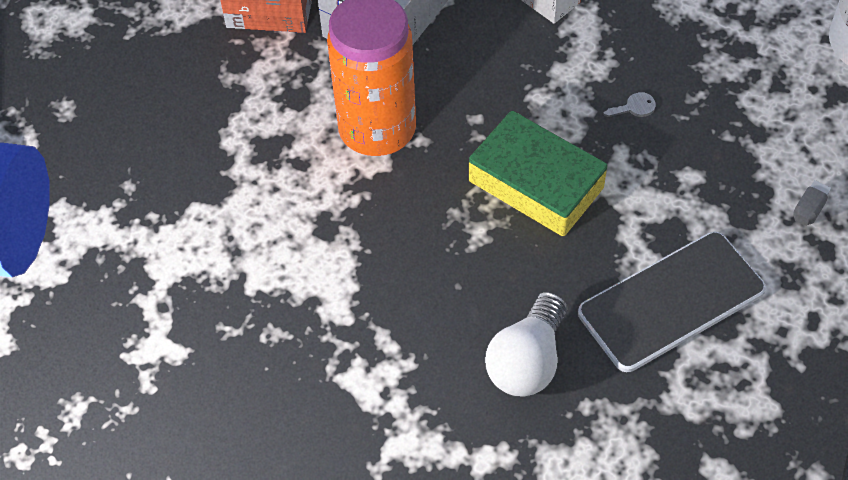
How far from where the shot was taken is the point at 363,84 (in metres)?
1.10

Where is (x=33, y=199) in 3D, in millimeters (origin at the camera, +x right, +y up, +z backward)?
(-217, 22, -753)

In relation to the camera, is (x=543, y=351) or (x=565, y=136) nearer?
(x=543, y=351)

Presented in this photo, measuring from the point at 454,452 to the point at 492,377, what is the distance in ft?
0.21

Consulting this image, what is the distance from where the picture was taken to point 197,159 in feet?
3.93

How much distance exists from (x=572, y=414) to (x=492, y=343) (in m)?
0.09

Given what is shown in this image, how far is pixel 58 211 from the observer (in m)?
1.17

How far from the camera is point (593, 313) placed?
1096 millimetres

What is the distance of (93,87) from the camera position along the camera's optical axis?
1244 millimetres

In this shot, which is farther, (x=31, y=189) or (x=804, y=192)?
(x=804, y=192)

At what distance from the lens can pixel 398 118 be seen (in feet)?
3.79

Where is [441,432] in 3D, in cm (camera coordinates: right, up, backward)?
(1.4, -14.9, -105.2)

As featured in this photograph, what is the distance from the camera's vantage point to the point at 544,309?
1.07 meters

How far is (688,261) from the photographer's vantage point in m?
1.12

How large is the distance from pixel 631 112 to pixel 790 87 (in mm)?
148

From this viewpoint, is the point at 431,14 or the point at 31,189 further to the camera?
the point at 431,14

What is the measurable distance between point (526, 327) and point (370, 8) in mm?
288

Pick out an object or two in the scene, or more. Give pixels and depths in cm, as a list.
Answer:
- bulb (527,349): 102.7 cm
- key (635,106): 121.4 cm
